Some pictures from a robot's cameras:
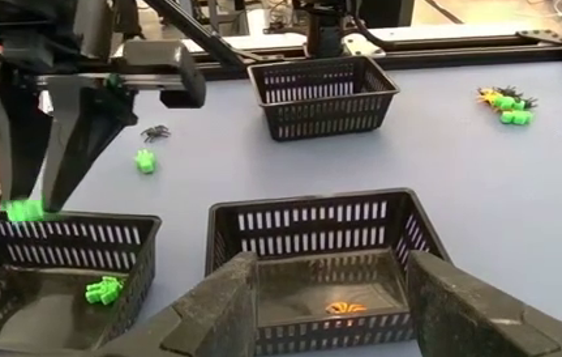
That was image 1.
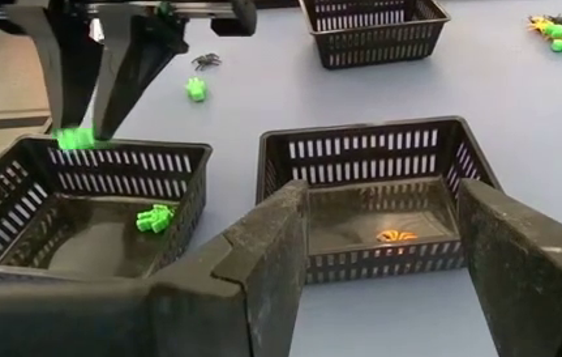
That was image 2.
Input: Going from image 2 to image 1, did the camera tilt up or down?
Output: up
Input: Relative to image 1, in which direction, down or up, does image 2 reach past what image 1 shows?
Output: down
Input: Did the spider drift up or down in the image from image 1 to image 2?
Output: up
